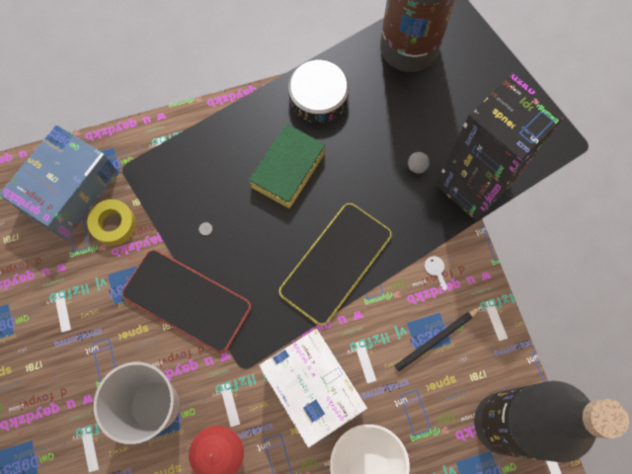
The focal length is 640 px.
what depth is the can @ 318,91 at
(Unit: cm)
The can @ 318,91 sits 89.1 cm from the camera.
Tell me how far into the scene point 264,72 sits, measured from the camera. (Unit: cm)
Point 264,72 sits 192.6 cm from the camera.
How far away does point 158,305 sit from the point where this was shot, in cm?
From the lens, point 158,305 is about 83.2 cm away.
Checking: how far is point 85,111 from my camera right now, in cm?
Point 85,111 is at a depth of 189.1 cm.
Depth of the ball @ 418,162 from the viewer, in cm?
The ball @ 418,162 has a depth from the camera of 86.8 cm.
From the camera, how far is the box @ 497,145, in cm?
The camera sees the box @ 497,145 at a depth of 69.2 cm.
